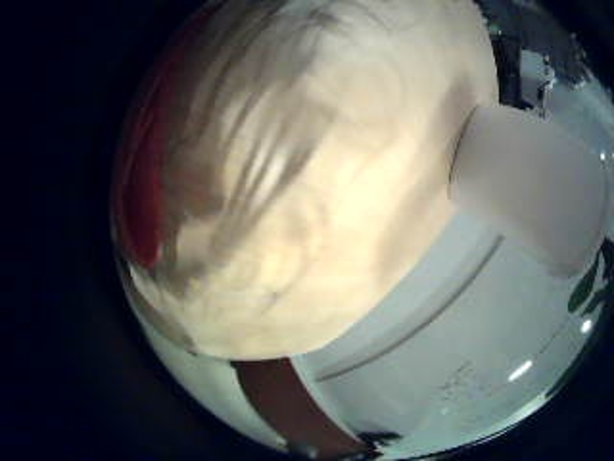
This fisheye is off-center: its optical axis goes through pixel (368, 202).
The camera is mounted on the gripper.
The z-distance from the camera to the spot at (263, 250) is 2.9 inches.
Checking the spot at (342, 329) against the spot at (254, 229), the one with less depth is the spot at (254, 229).
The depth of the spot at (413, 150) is 4.2 inches.
